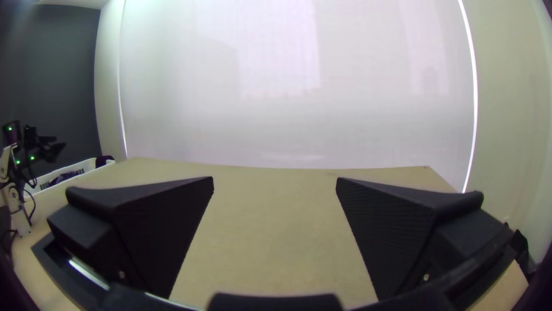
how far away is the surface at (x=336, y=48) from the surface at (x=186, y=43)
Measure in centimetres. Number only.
63.0
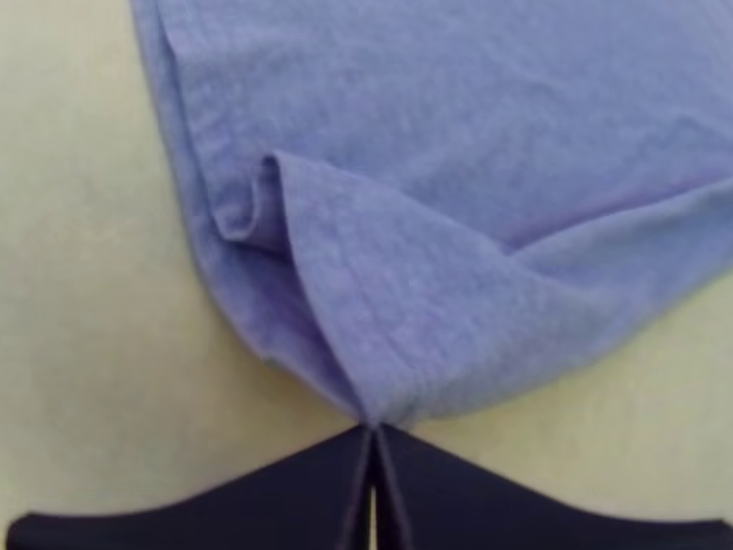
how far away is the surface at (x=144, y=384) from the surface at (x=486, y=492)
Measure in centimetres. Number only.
12.5
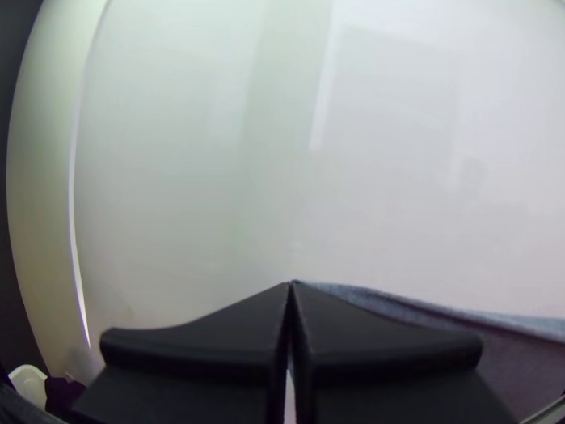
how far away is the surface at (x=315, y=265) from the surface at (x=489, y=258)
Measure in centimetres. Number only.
35.3
